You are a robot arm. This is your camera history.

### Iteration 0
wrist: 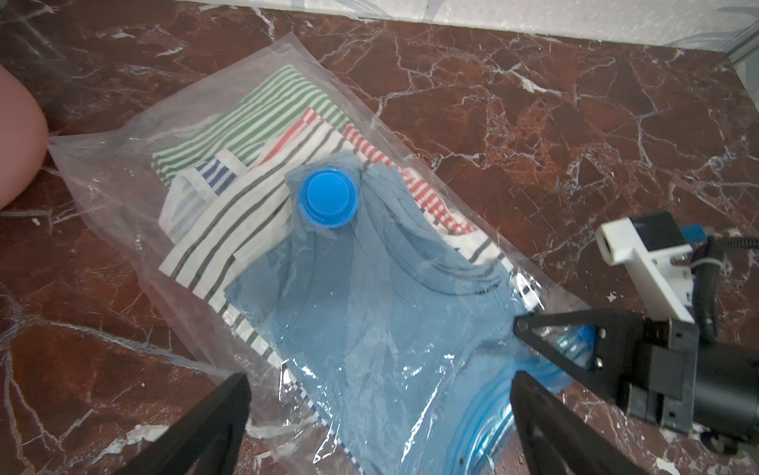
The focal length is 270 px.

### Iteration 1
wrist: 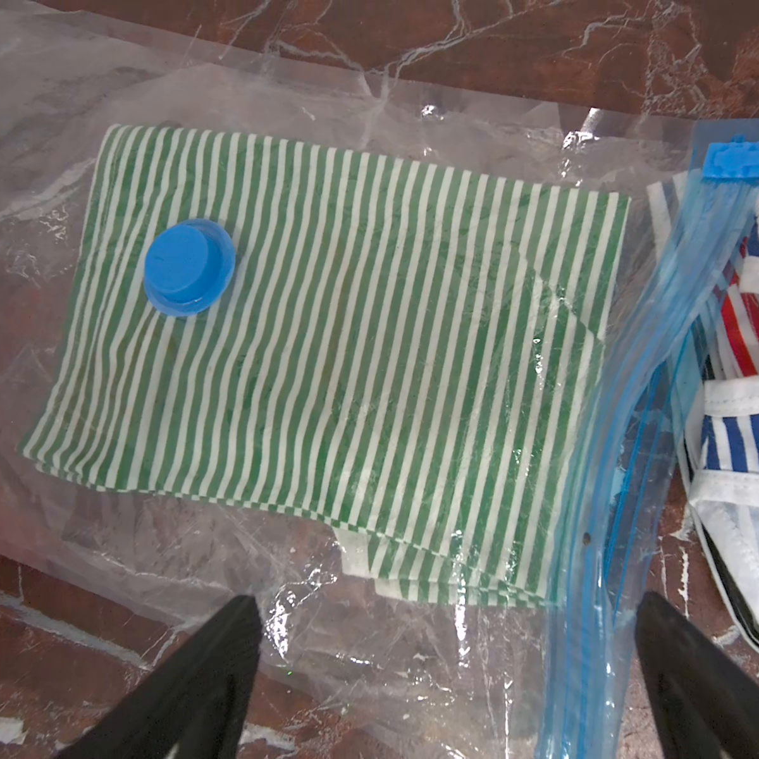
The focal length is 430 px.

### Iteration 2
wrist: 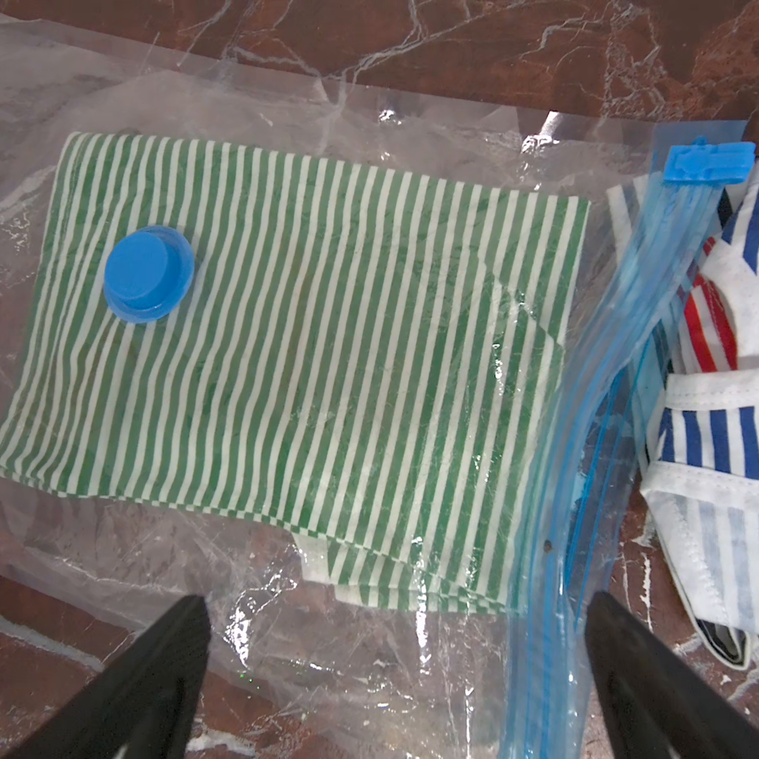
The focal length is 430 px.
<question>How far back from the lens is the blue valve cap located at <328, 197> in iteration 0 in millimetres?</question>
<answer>242</answer>
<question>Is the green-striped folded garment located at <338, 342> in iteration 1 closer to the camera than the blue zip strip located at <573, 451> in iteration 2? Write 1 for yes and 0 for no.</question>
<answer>0</answer>
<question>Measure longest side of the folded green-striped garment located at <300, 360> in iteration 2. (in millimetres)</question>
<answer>293</answer>
